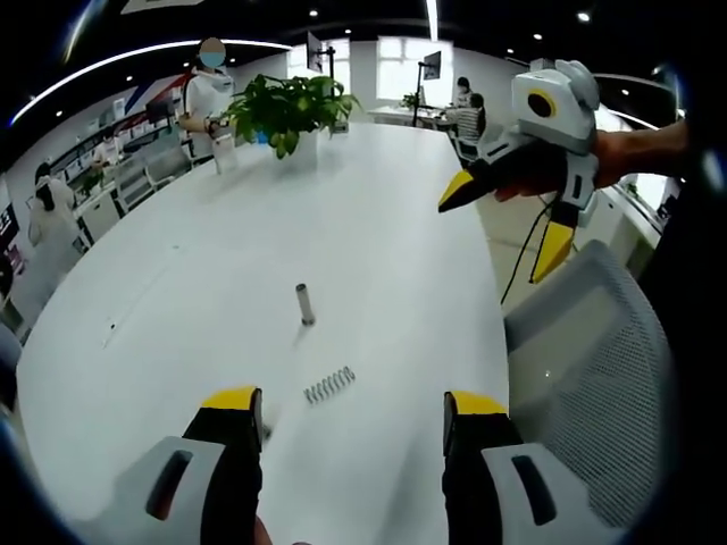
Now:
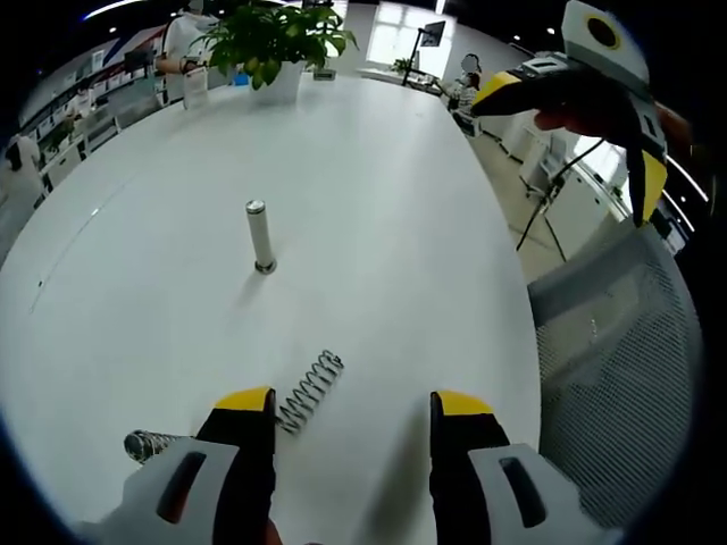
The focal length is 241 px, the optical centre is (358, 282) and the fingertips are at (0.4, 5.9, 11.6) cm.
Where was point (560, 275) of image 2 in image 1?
[535, 300]
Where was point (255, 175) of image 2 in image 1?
[290, 241]
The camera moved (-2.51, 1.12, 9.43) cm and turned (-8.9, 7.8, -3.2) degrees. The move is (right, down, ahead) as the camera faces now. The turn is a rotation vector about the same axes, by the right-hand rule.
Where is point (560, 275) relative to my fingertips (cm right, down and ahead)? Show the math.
Match in image 1: (535, 300)
Lens distortion: too large to triangulate
Depth ≈ 18.1 cm
Right of the camera ≈ 20.7 cm
Down from the camera ≈ -0.8 cm
From the fingertips = (right, down, depth) − fingertips = (20.7, -0.8, 18.1) − (0.4, 5.9, 11.6) = (20.3, -6.7, 6.5) cm
Between the fingers? no
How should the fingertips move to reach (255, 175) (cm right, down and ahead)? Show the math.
Match in image 1: (290, 241)
Lens distortion: too large to triangulate
Depth ≈ 24.5 cm
Right of the camera ≈ -12.1 cm
Down from the camera ≈ -12.7 cm
From the fingertips = (right, down, depth) − fingertips = (-12.1, -12.7, 24.5) − (0.4, 5.9, 11.6) = (-12.5, -18.6, 12.9) cm
Between the fingers? no
